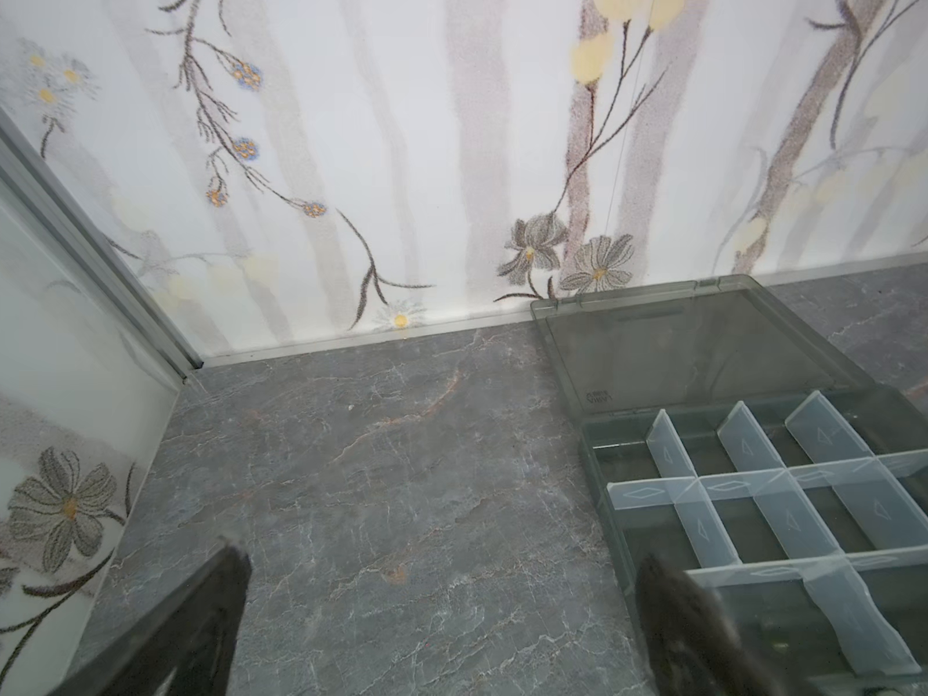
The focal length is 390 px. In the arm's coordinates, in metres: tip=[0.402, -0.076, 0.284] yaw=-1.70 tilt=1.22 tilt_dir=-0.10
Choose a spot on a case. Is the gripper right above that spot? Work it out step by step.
Case: pixel (593, 459)
Where the gripper would land: (464, 674)
Error right in the image: about 0.123 m
Error up in the image: about 0.138 m
Image right, in the arm's axes = (cos(yaw), sin(yaw)) = (cos(-1.70), sin(-1.70)) = (-0.129, -0.992)
Image up, in the arm's axes = (-sin(yaw), cos(yaw)) = (0.992, -0.129)
Move = error right * image right + error up * image up = 0.123 * (-0.129, -0.992) + 0.138 * (0.992, -0.129) = (0.121, -0.140) m
Target = tip + move = (0.402, -0.076) + (0.121, -0.140) = (0.523, -0.216) m
Length of the move = sqrt(0.121^2 + (-0.140)^2) = 0.185 m
Lined up (within 0.02 m)? 0.185 >= 0.02, so no
